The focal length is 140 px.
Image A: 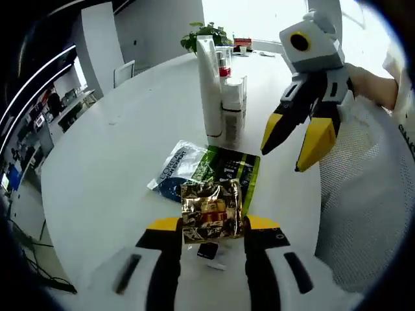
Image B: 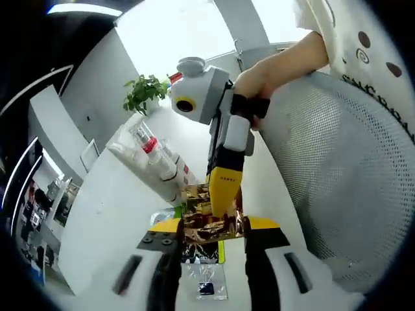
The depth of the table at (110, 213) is 0.325 metres.
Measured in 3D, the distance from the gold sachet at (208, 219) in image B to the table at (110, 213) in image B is 0.405 metres.
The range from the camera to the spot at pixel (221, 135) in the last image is 0.133 metres.
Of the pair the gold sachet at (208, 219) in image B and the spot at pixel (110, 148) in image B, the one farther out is the spot at pixel (110, 148) in image B.
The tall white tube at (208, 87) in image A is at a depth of 0.157 metres.
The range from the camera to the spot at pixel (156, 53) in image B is 1.783 metres.
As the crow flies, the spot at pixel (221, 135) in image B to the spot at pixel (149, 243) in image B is 0.109 metres.
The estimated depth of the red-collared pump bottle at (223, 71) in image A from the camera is 0.183 metres.
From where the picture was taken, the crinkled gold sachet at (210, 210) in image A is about 0.120 metres away.
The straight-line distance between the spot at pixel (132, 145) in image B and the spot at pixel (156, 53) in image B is 2.550 metres.
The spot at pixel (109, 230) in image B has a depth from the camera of 0.274 metres.
